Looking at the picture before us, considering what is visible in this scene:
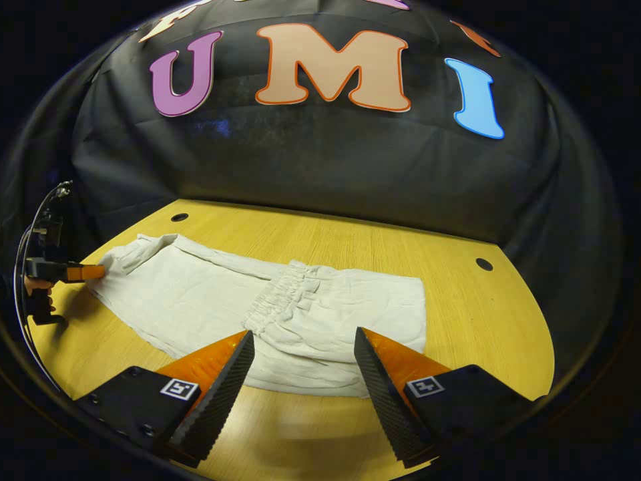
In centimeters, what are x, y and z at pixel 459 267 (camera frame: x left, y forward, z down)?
(-33.0, 42.6, 6.9)

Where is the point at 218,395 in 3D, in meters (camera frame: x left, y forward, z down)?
(0.044, 0.063, 0.080)

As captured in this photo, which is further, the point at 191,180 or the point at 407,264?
the point at 191,180

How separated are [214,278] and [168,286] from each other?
0.299 feet

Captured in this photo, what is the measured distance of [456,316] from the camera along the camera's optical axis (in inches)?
11.67

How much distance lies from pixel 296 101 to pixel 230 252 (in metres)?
0.423

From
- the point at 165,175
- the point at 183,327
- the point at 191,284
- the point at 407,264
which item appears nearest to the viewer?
the point at 183,327

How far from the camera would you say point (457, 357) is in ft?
0.724

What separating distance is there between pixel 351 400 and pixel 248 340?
0.164m

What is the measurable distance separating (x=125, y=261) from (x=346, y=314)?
0.487 meters

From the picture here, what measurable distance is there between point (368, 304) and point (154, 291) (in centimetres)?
36.4

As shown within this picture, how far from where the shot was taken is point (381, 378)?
82 mm

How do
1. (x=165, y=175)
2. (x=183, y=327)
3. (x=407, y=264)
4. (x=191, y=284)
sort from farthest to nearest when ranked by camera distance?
(x=165, y=175) > (x=407, y=264) > (x=191, y=284) > (x=183, y=327)

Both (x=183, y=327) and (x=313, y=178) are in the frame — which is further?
(x=313, y=178)

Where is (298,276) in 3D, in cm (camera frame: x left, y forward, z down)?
(3.4, 32.1, 6.2)

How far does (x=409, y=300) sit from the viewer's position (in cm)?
29.4

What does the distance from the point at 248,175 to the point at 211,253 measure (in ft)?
0.911

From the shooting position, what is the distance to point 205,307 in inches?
10.85

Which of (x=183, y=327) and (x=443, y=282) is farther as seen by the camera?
(x=443, y=282)

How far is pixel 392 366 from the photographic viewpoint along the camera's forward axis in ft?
0.301

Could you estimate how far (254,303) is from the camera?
0.260m

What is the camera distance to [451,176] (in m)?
0.453

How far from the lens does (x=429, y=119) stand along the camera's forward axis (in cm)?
38.2
